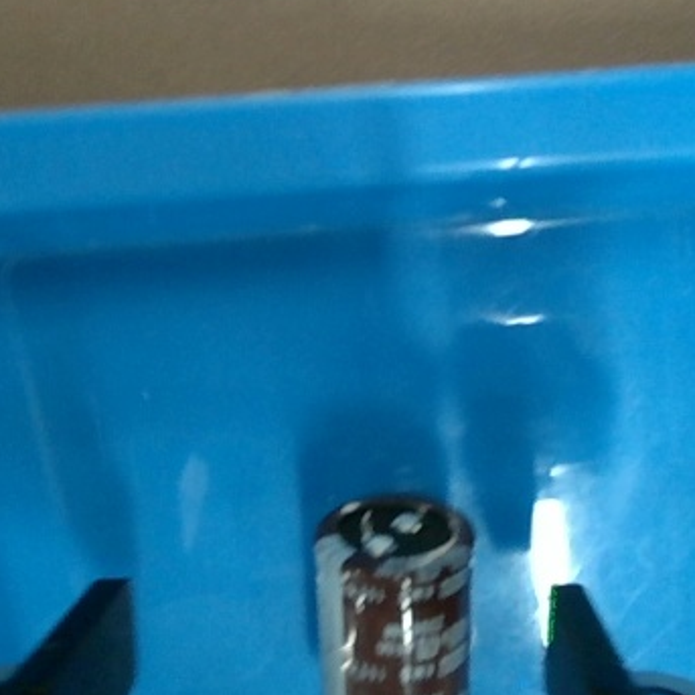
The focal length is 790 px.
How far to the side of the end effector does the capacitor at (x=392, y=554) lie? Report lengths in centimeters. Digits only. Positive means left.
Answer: -1
